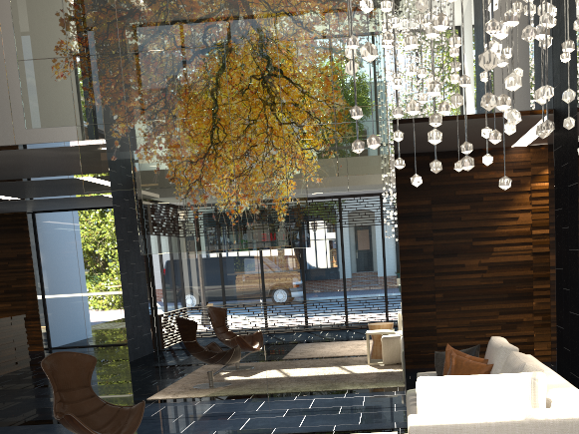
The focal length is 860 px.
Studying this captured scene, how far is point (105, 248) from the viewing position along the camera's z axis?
18320mm

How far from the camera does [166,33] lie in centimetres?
798

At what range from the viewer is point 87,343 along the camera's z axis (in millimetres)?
18295

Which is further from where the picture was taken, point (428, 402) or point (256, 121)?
point (256, 121)

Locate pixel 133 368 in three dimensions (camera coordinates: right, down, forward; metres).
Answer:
(-1.61, 1.54, 8.84)

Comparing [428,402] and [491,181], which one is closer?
[428,402]

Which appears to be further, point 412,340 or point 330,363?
point 412,340

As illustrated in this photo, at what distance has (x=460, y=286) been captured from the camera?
11.4 metres

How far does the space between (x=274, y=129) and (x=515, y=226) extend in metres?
4.72

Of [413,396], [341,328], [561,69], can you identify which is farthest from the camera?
[341,328]

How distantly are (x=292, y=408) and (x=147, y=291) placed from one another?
187 cm

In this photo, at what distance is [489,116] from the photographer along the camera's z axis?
28.6 ft

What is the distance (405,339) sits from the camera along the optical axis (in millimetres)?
11394

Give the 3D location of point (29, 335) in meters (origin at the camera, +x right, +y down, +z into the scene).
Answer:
(-5.37, 2.46, 18.11)

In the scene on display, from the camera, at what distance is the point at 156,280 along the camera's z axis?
8.85 meters

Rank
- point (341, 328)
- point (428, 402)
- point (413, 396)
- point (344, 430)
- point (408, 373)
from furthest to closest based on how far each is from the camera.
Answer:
point (408, 373)
point (341, 328)
point (344, 430)
point (413, 396)
point (428, 402)

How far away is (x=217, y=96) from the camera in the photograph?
25.9 feet

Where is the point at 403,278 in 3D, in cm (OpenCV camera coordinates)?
(150, 80, 1146)

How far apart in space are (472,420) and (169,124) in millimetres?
4558

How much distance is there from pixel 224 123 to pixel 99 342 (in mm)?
11461

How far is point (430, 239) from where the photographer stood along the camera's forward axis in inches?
450

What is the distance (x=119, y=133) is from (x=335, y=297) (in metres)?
2.51

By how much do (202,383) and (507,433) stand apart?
5026 millimetres
